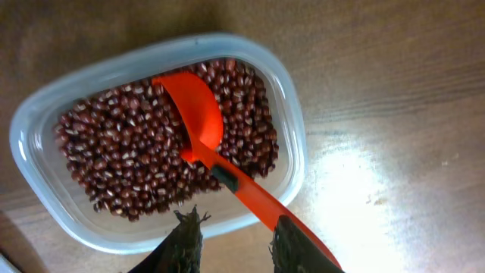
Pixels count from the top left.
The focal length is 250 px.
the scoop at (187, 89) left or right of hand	Left.
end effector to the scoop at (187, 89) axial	0.07 m.
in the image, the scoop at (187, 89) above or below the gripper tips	Above.
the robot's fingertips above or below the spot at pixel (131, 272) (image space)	Above.
